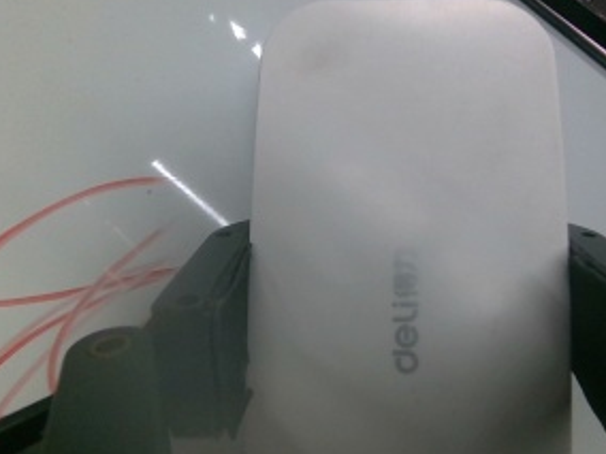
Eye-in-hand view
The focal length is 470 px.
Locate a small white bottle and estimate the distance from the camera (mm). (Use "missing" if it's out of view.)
missing

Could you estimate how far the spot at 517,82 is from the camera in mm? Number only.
86

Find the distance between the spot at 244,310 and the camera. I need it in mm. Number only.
85

